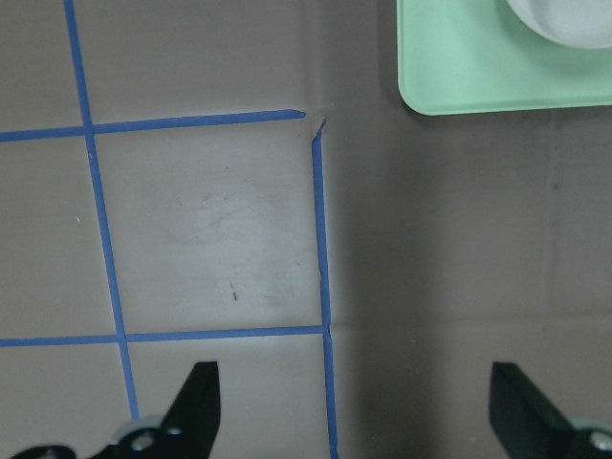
Identify the one closer to the camera: the spot at pixel (5,422) or the spot at pixel (347,142).
Options: the spot at pixel (5,422) | the spot at pixel (347,142)
Answer: the spot at pixel (347,142)
How far away does the spot at pixel (525,327) sit from the point where this was shot?
Options: 207.1 cm | 79.8 cm | 49.6 cm | 128.6 cm
Answer: 49.6 cm
I'd like the distance from the camera to the spot at pixel (37,267).
Options: 50.3 cm | 87.1 cm
Answer: 50.3 cm
Camera distance of the spot at pixel (268,256)?
Options: 12.8 cm | 49.0 cm | 25.1 cm
Answer: 49.0 cm
Estimate the distance from the camera to the spot at pixel (363,371).
Options: 51.3 cm | 28.6 cm
Answer: 51.3 cm
I need the actual distance from the spot at pixel (268,256) to the spot at pixel (37,267), not the on-screen one.
Options: 26.4 cm | 6.2 cm | 12.8 cm
Answer: 26.4 cm
